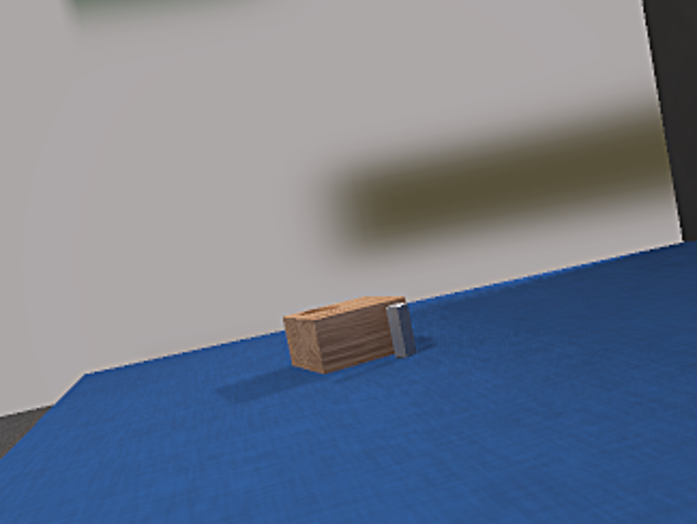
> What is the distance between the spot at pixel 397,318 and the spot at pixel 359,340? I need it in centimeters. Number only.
5
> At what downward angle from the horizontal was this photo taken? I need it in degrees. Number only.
3
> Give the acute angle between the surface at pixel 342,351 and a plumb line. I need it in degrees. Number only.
0
